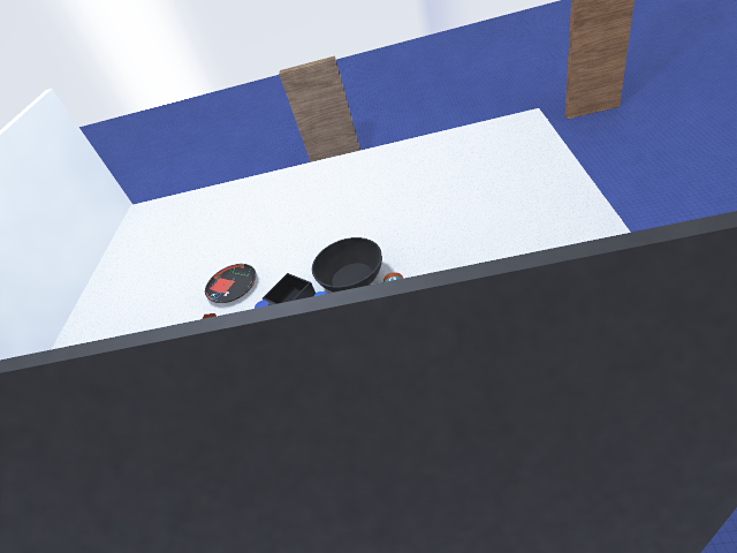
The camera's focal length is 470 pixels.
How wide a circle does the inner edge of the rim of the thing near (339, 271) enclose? 16.4 centimetres
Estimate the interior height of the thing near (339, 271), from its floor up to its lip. 5.7 centimetres
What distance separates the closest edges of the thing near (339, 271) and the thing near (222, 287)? 18.4 centimetres
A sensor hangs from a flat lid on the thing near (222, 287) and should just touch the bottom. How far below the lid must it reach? 1.4 centimetres
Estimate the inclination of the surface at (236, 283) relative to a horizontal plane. 0°
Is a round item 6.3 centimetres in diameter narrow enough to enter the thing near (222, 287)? yes
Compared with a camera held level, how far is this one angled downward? 42°
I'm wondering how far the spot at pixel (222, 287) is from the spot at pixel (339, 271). 32.6 centimetres
